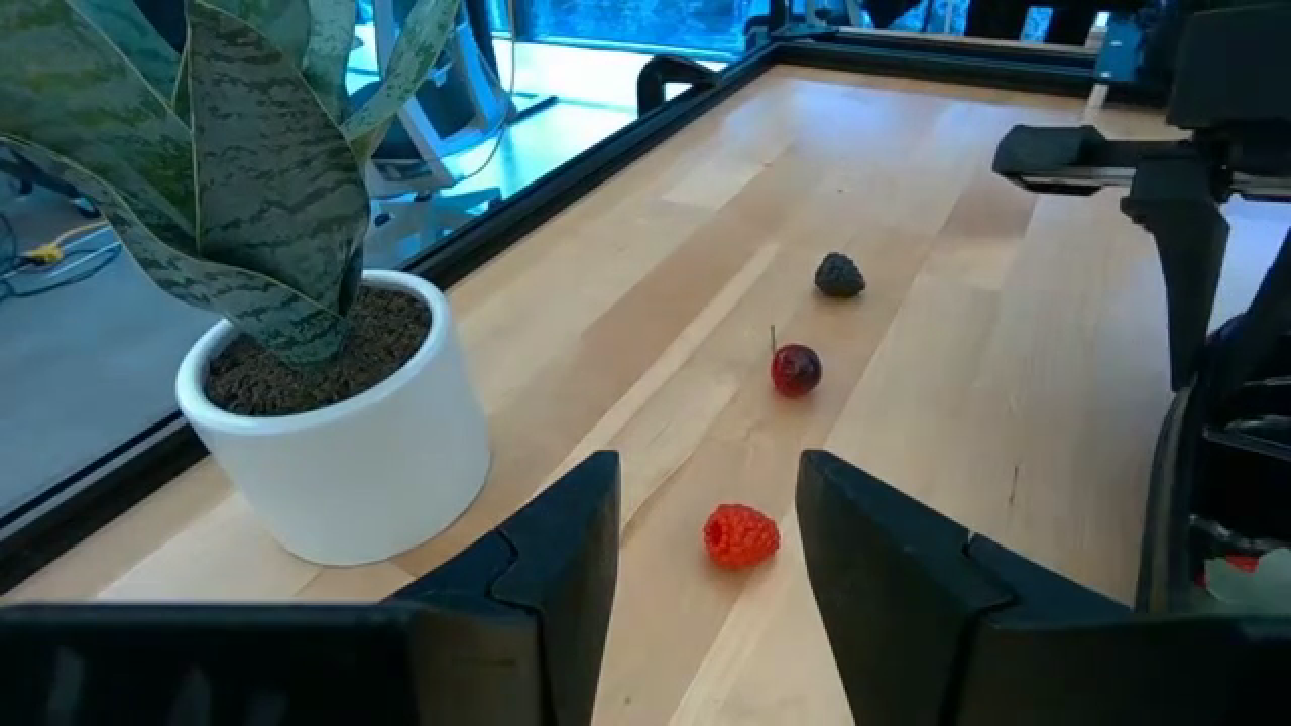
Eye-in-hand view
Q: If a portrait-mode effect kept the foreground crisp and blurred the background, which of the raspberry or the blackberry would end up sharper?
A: The raspberry
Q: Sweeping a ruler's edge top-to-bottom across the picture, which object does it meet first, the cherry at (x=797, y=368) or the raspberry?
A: The cherry
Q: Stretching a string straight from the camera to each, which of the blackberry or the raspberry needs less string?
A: The raspberry
